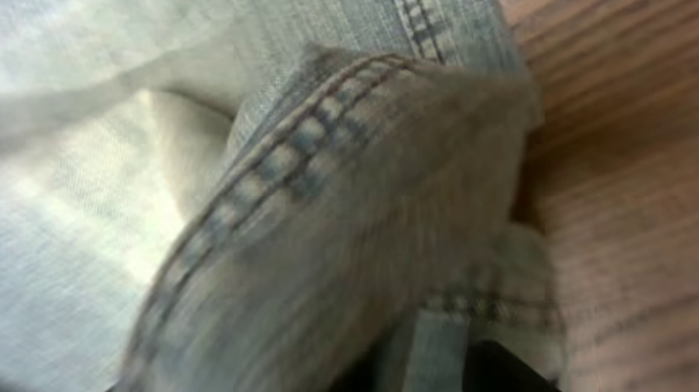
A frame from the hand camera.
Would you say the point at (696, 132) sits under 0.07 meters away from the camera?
no
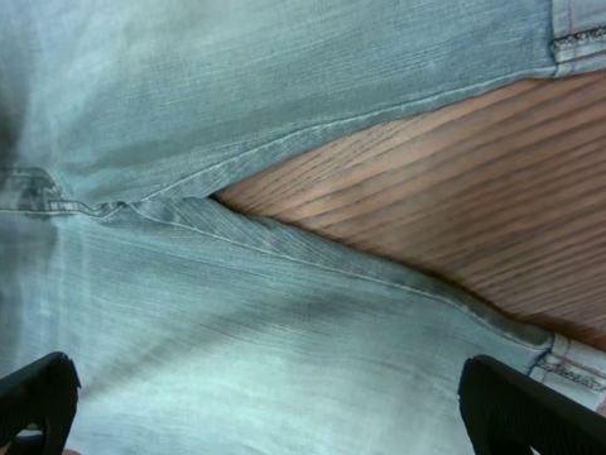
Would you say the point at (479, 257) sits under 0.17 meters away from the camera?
no
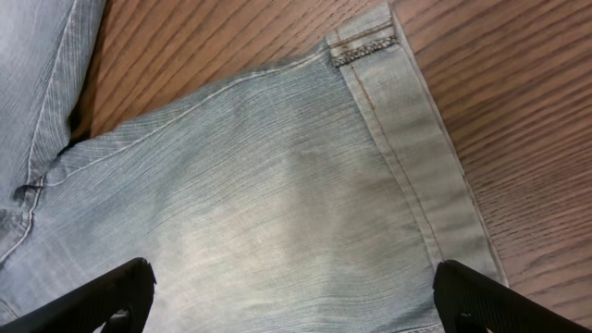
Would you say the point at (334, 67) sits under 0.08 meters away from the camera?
no
